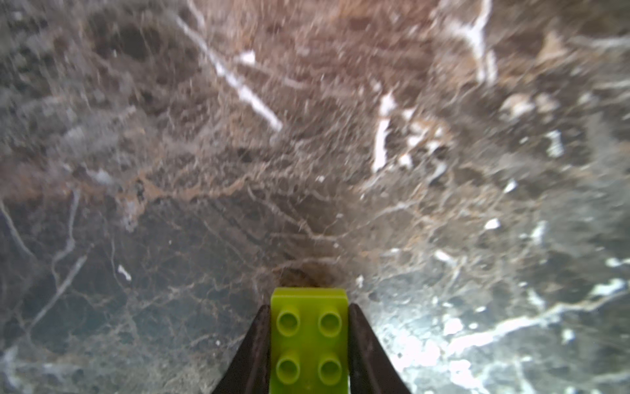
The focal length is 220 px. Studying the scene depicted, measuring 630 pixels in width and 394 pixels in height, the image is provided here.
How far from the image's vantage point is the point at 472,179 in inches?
4.45

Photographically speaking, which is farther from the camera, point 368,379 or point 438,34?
point 438,34

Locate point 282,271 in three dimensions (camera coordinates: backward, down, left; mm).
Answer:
(-113, 39, 14)

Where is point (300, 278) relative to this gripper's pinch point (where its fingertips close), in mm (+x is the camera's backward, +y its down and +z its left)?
(-18, -9, 3)

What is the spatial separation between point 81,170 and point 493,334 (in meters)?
0.227

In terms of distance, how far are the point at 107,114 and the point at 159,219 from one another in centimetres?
6.3

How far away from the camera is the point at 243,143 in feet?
0.389

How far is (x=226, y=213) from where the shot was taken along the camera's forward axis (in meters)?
0.116

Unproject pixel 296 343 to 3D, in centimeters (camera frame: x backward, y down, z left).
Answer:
(-8.4, 5.5, 0.5)

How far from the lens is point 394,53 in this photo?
0.119 m

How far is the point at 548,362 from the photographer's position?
106 mm

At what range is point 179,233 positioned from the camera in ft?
0.382

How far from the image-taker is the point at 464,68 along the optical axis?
0.385ft

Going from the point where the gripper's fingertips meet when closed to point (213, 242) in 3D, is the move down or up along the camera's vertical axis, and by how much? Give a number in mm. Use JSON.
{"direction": "up", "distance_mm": 25}

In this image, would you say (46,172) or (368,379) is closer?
(368,379)

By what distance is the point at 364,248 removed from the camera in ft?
0.369

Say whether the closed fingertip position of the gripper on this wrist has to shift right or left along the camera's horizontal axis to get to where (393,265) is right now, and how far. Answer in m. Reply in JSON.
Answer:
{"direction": "right", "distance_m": 0.044}

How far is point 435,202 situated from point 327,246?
0.194 ft

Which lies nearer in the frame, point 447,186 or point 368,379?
point 368,379

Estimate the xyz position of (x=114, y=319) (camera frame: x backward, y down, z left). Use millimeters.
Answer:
(-115, 63, 101)

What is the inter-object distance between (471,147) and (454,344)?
0.303 ft

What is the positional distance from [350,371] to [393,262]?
0.049 meters

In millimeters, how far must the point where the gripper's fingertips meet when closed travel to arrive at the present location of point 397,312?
48

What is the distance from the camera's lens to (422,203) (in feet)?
0.371

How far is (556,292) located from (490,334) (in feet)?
0.123
